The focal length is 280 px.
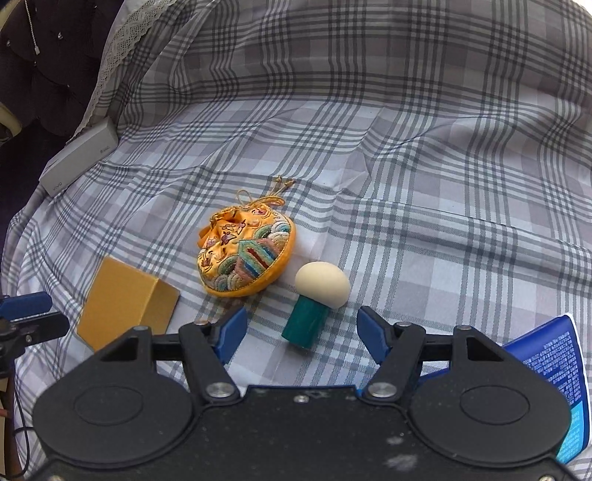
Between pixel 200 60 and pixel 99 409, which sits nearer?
pixel 99 409

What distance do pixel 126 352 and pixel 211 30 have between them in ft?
1.488

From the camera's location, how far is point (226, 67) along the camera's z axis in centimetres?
34.8

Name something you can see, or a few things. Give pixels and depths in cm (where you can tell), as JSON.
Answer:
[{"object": "orange embroidered pouch", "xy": [245, 255], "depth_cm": 18.1}, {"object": "gold box", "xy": [126, 301], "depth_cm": 19.3}, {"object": "blue tissue pack", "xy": [551, 374]}, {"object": "mushroom-shaped sponge", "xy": [317, 300], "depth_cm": 17.8}]

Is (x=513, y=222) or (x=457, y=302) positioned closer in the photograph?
(x=457, y=302)

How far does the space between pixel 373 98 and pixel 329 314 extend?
272 mm

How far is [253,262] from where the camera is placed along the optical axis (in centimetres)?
18.0

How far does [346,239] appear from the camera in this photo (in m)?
0.223

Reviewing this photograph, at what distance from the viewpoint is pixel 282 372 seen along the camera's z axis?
18.1 cm

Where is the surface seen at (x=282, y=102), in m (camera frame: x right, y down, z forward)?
(-0.029, -0.196, 0.349)

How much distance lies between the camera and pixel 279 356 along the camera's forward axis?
187mm

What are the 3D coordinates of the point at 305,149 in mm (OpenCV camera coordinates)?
(3, -103, 290)

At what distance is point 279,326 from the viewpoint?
19.8 centimetres

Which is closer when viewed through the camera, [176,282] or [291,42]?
[176,282]

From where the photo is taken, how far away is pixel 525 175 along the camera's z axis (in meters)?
0.225

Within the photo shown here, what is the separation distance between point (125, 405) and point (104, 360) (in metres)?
0.027

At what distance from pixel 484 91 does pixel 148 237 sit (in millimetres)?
425

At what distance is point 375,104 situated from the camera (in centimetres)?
31.1
